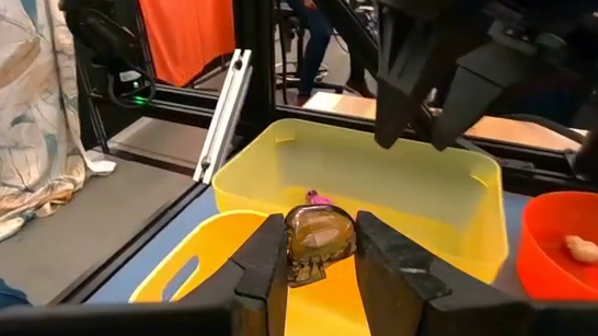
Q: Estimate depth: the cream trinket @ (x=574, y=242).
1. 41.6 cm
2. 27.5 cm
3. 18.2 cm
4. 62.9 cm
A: 2
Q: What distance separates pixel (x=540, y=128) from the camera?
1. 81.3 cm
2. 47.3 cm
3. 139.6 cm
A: 2
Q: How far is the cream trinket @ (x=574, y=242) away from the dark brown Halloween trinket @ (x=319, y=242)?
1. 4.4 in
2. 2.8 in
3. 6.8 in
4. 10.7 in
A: 4
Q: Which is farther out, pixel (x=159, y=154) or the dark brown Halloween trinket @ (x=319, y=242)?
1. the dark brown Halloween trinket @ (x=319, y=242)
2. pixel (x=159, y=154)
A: 2
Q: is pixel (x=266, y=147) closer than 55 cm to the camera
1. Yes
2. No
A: 1
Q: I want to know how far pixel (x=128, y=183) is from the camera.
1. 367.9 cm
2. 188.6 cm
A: 2
